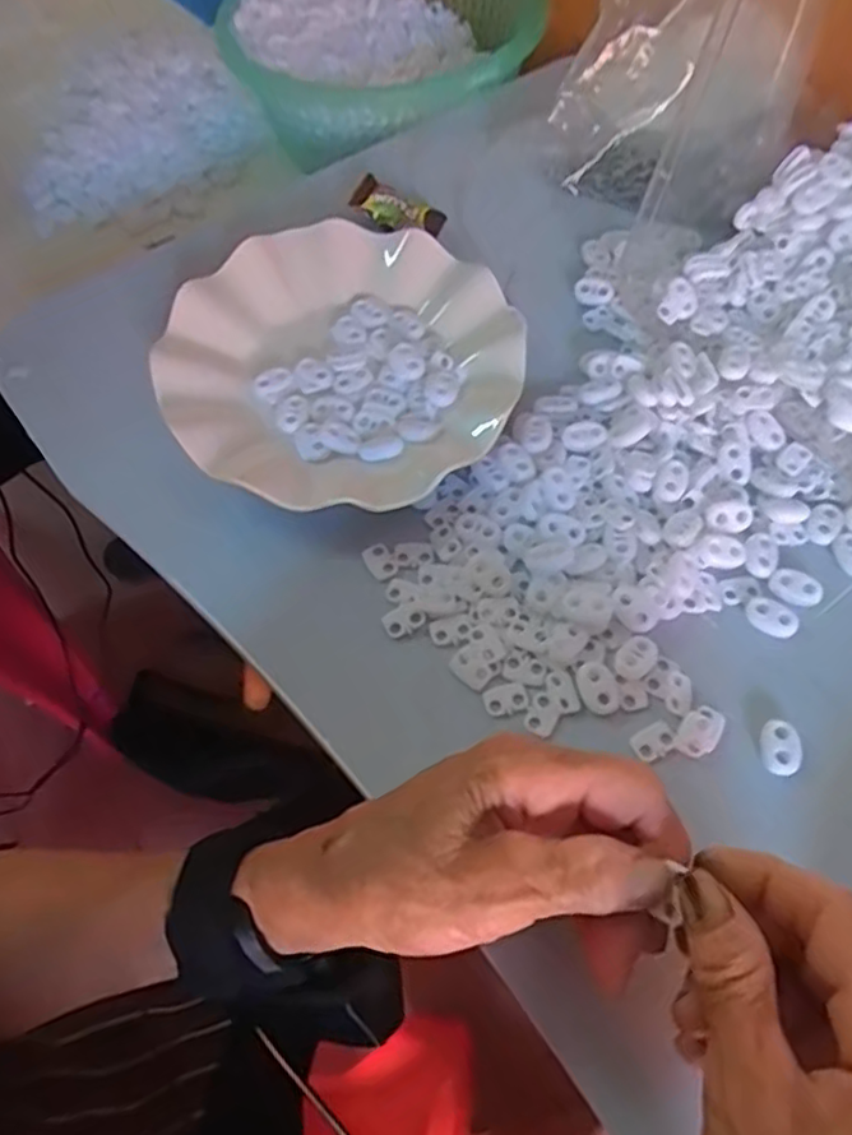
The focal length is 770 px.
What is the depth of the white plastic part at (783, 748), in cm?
30.7
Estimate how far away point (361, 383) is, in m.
0.374
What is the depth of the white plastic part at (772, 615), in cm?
33.5
